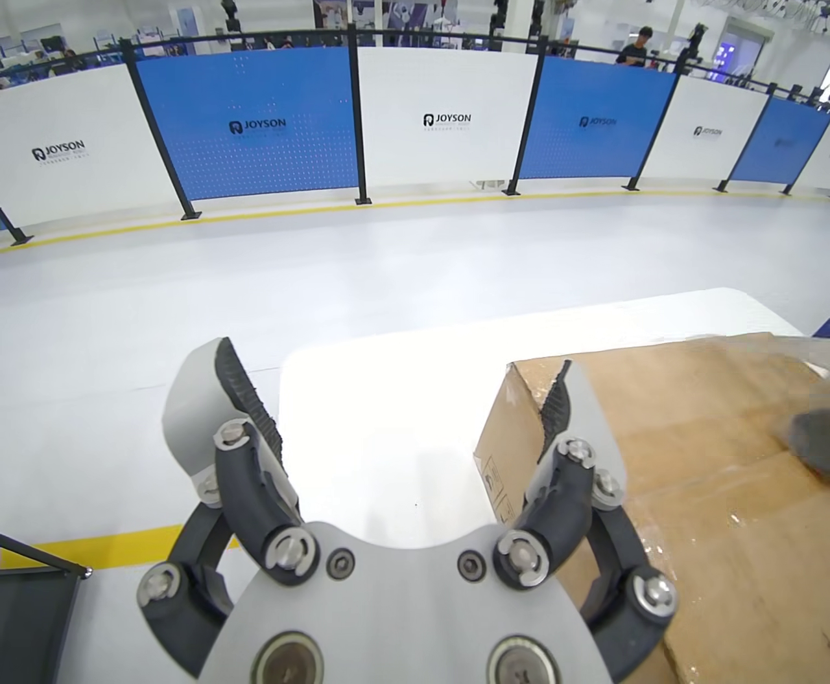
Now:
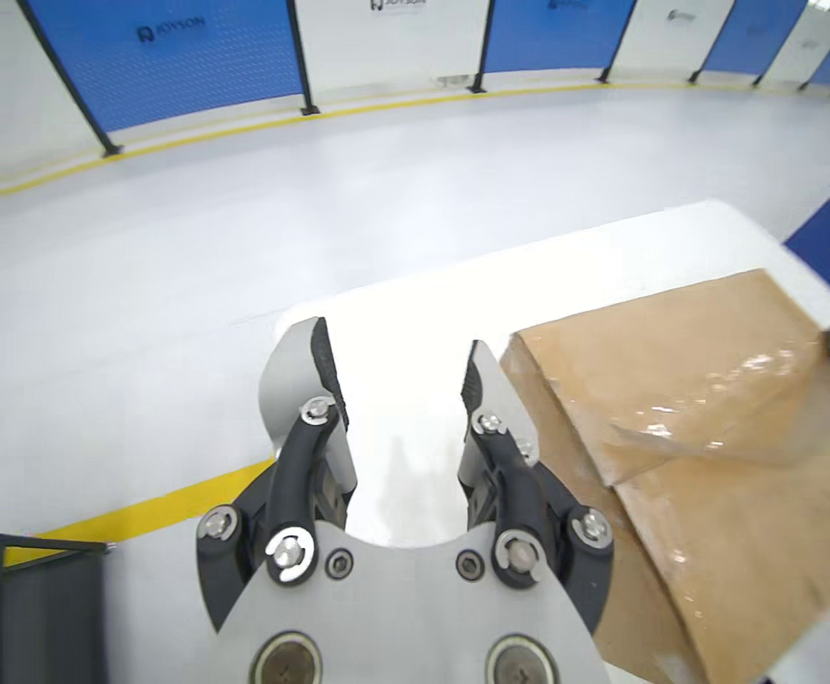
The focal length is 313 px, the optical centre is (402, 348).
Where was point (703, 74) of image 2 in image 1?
[731, 183]
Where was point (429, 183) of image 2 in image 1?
[461, 265]
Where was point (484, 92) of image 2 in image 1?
[517, 194]
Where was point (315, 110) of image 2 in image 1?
[368, 201]
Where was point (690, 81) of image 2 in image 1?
[718, 189]
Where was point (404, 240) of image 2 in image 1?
[433, 312]
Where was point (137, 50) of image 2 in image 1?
[227, 139]
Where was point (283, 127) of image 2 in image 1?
[339, 212]
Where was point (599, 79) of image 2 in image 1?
[627, 186]
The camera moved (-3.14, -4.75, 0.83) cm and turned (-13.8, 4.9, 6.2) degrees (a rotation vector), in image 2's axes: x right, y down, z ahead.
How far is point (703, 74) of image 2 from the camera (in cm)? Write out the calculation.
In image 1: (731, 183)
Lens distortion: too large to triangulate
Depth by eye ≈ 311.0 cm
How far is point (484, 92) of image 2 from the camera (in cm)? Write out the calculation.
In image 1: (517, 194)
Lens distortion: too large to triangulate
Depth by eye ≈ 258.7 cm
